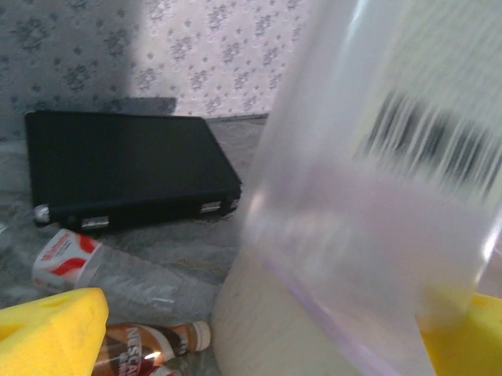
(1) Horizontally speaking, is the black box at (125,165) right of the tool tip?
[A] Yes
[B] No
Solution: [B] No
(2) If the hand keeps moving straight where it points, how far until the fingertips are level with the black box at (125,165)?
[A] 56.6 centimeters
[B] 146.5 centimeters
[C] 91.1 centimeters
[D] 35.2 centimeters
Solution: [D] 35.2 centimeters
